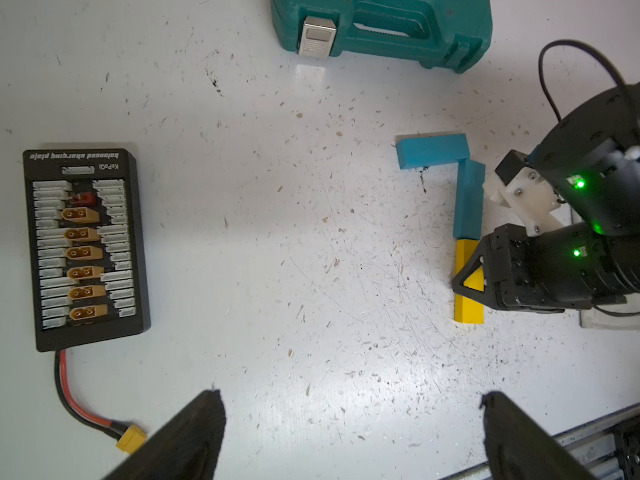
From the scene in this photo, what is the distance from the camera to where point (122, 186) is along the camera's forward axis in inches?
10.13

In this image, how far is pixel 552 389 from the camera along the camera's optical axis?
0.338 meters

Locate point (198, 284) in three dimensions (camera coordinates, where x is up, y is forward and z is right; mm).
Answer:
(-38, 276, -108)

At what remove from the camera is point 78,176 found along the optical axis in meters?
0.251

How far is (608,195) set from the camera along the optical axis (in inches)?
5.88

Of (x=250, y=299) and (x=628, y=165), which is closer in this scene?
(x=628, y=165)

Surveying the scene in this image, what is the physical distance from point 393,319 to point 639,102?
0.247 m

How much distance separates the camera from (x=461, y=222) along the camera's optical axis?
324 mm

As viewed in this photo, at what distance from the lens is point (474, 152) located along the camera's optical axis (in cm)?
35.1

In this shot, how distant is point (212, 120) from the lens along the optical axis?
0.963ft

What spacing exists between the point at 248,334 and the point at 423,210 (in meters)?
0.227

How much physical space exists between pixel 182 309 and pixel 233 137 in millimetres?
159

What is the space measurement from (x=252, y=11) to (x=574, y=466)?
15.50 inches

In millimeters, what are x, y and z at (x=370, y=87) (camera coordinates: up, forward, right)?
(166, 331, 60)

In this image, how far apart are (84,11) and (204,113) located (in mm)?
124

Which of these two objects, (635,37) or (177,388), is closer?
(177,388)

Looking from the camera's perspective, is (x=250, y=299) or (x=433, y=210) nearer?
(x=250, y=299)

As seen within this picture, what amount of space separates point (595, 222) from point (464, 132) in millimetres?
218

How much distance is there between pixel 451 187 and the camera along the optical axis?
34.0 cm

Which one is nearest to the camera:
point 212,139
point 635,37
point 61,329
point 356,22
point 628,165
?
point 628,165

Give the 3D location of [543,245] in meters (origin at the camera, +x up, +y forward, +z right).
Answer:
(-0.004, 0.219, 0.187)

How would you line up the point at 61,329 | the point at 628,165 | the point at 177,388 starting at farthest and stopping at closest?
1. the point at 177,388
2. the point at 61,329
3. the point at 628,165

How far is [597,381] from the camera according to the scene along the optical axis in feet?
1.160
